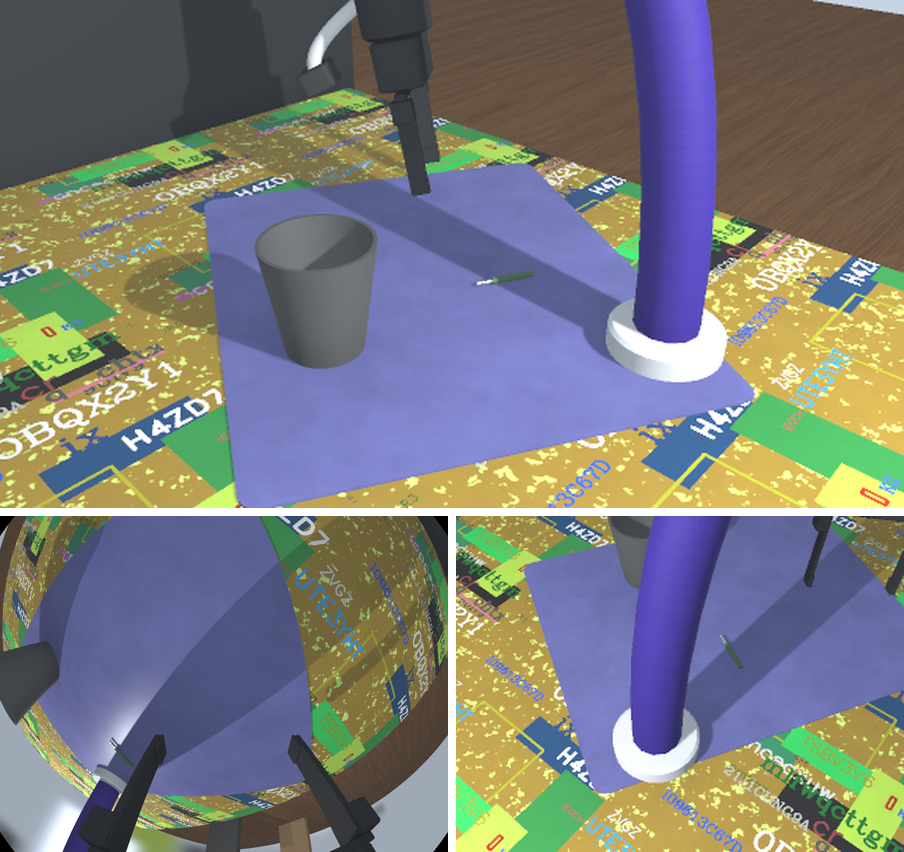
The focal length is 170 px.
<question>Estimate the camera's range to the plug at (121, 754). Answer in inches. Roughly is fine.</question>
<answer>8 inches</answer>
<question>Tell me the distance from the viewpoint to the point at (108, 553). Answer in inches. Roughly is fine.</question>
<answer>3 inches</answer>
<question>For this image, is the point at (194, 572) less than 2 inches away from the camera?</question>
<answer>no</answer>
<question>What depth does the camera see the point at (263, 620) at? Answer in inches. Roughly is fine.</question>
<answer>4 inches</answer>
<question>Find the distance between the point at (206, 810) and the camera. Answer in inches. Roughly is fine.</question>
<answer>10 inches</answer>
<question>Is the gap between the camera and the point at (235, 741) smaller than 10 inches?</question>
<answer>yes</answer>
